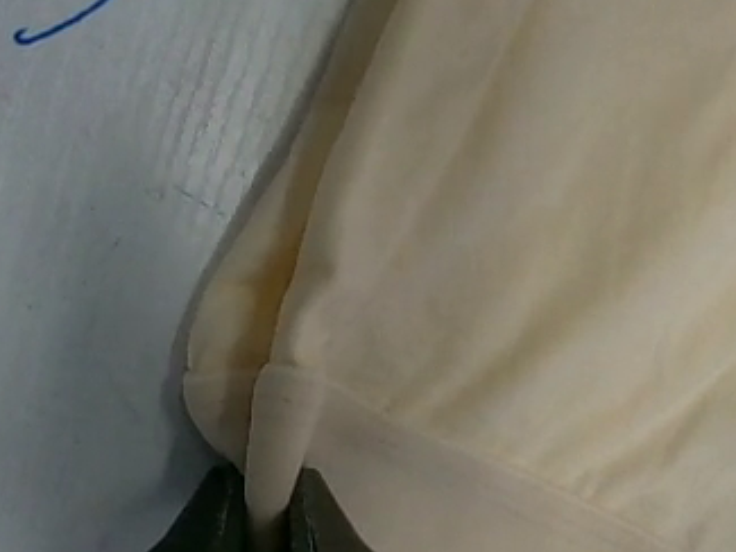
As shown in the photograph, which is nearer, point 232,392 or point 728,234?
point 232,392

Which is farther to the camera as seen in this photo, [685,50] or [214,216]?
[685,50]

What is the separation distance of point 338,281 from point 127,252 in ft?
0.109

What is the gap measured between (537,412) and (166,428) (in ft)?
0.217

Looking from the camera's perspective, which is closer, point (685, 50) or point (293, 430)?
point (293, 430)

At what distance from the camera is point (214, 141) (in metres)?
0.135

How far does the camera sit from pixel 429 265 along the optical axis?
15.0cm

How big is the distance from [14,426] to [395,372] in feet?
0.206

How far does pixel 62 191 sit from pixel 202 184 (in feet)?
0.069

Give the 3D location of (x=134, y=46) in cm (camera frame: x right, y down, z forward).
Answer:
(-3.4, -3.3, 12.8)

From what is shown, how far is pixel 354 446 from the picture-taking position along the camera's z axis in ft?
0.489

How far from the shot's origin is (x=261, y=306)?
14.1cm

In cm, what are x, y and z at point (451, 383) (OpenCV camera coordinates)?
(1.4, 1.9, 15.5)

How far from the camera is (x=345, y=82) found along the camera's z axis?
139mm

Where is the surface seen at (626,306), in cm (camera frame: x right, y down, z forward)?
(4.6, 0.6, 16.6)

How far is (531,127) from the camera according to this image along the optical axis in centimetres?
15.1

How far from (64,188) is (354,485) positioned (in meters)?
0.068

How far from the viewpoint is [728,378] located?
18.2cm

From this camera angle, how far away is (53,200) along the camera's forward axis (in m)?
0.129

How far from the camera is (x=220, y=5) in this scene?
131 millimetres

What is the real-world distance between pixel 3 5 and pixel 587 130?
0.310 ft
